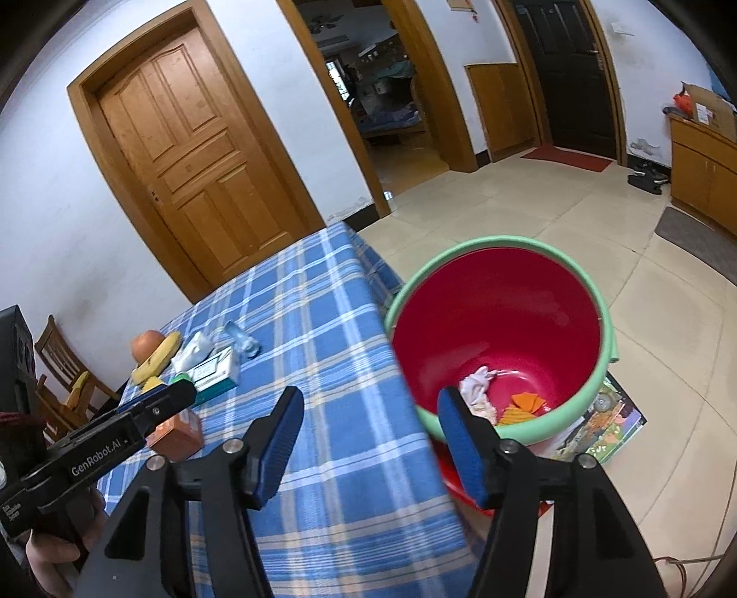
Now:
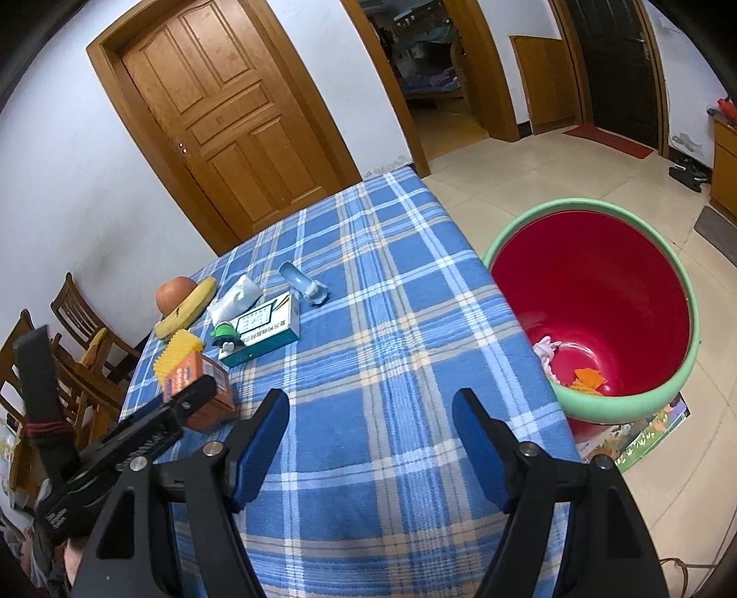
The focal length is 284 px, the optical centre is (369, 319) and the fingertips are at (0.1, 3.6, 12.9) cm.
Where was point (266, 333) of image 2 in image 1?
[212, 381]
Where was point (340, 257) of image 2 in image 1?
[273, 315]
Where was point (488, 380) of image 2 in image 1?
[363, 415]
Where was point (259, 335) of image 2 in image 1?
[207, 382]
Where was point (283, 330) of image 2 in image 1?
[224, 378]
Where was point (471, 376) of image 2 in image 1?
[352, 412]
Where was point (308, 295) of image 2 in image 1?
[244, 349]
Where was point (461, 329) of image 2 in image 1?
[349, 374]
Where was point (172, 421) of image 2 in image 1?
[131, 429]
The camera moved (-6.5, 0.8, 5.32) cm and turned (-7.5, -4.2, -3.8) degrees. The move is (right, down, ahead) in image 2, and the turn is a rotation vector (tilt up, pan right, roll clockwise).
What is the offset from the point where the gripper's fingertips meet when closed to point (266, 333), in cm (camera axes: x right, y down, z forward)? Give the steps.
Same point in image 1: (212, 381)
Lens distortion: too large to triangulate
Estimated depth: about 24.3 cm
Right of the camera: about -9.3 cm
Down from the camera: about 1.2 cm
From the fingertips = (right, down, depth) - fingertips = (-9.3, 1.2, 24.3) - (0.1, 3.6, 12.9) = (-9.4, -2.4, 11.4) cm
Between the fingers? no
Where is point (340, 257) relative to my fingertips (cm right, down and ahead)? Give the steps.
Same point in image 1: (273, 315)
Lens distortion: too large to triangulate
Estimated depth: about 30.5 cm
Right of the camera: about -3.2 cm
Down from the camera: about -6.8 cm
From the fingertips = (right, down, depth) - fingertips = (-3.2, -6.8, 30.5) - (0.1, 3.6, 12.9) = (-3.3, -10.4, 17.6) cm
Between the fingers? no
